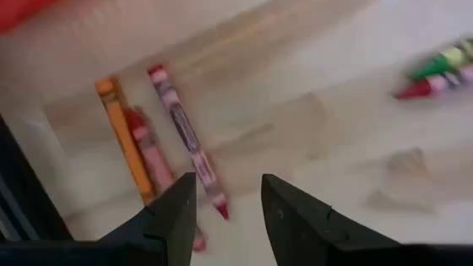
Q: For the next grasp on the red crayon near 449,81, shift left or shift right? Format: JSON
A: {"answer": "right"}
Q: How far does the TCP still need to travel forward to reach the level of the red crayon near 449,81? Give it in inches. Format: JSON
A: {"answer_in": 0.8}
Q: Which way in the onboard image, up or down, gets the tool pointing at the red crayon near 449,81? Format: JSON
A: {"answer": "up"}
